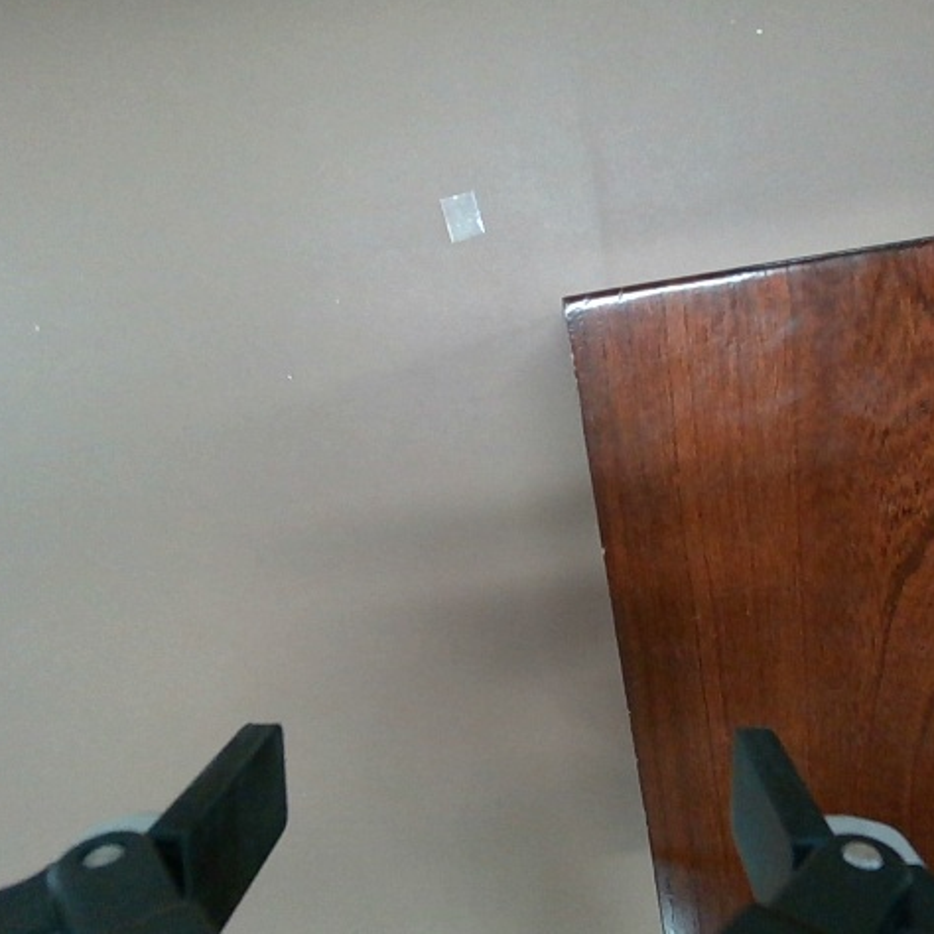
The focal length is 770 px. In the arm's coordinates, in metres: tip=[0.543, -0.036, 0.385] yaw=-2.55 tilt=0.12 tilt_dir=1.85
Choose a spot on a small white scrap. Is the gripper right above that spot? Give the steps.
Small white scrap: pixel (462, 215)
Going straight down, the gripper lands at: (554, 449)
Error right in the picture ≈ -0.060 m
Error up in the picture ≈ 0.162 m
Picture right, in the arm's axes = (cos(yaw), sin(yaw)) = (cos(-2.55), sin(-2.55)) = (-0.830, -0.558)
Picture up, in the arm's axes = (-sin(yaw), cos(yaw)) = (0.558, -0.830)
Move = error right · picture right + error up · picture up = -0.060 · (-0.830, -0.558) + 0.162 · (0.558, -0.830) = (0.140, -0.101) m
Goal = tip + move = (0.543, -0.036) + (0.140, -0.101) = (0.683, -0.137) m
Distance to move = √(0.140² + (-0.101)²) = 0.173 m
Lined up (within 0.02 m)? 0.173 ≥ 0.02, so no
